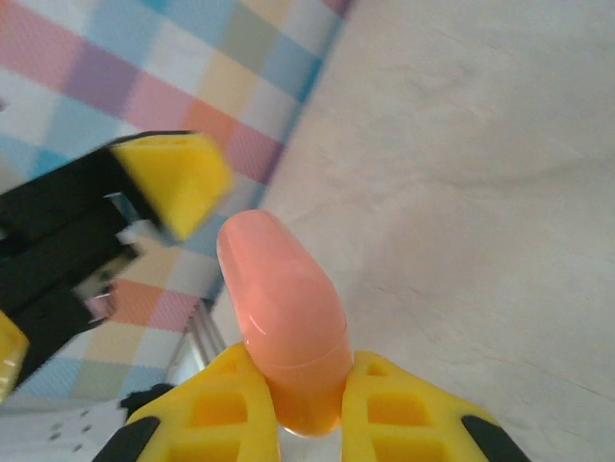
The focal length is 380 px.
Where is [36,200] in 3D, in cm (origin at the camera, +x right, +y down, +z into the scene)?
(-12.6, -1.5, 17.7)

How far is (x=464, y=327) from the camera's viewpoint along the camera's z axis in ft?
0.98

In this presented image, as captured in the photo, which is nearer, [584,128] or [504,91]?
[584,128]

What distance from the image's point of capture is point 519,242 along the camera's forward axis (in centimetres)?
28.7

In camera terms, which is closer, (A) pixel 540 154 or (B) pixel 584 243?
(B) pixel 584 243

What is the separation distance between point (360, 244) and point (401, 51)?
26.1 centimetres

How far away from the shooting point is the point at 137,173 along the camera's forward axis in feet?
0.61

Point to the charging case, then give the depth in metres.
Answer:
(283, 318), 0.070 metres

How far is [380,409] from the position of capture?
2.77 inches

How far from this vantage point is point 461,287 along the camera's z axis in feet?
1.03

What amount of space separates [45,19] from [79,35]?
0.136 ft

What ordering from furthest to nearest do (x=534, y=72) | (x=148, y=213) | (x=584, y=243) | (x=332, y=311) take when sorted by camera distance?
1. (x=534, y=72)
2. (x=584, y=243)
3. (x=148, y=213)
4. (x=332, y=311)

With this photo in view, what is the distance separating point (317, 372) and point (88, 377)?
0.80 m

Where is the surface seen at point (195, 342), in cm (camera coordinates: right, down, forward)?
(-20.2, 20.6, 70.7)

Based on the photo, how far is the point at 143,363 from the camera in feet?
2.48

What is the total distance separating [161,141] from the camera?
7.24 inches

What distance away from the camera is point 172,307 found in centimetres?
74.4

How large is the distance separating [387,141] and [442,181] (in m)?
0.11
